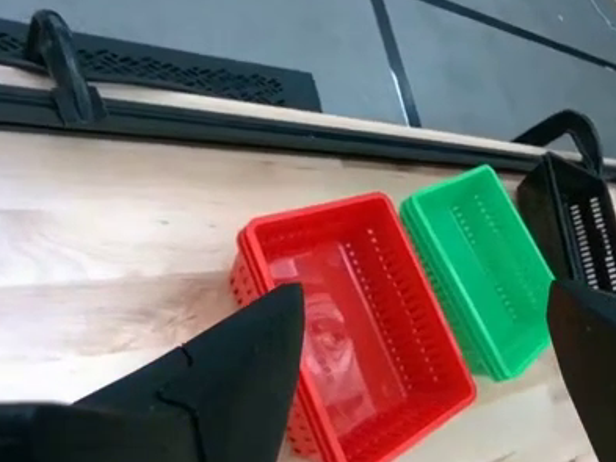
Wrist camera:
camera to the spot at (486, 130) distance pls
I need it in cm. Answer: around 208.8 centimeters
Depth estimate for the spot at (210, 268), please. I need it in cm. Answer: around 35.1 centimeters
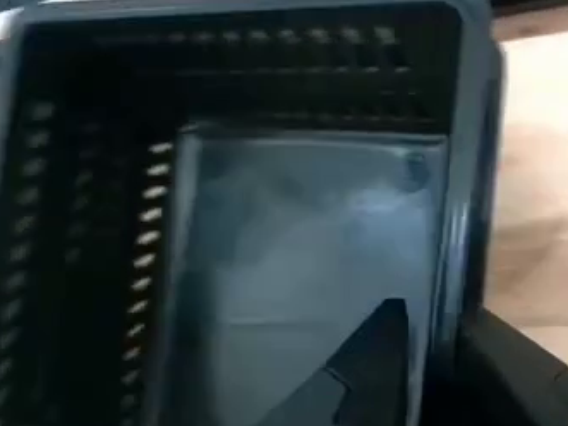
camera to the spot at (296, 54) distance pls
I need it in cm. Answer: around 12.2 centimeters
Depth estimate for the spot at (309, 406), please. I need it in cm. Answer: around 6.3 centimeters
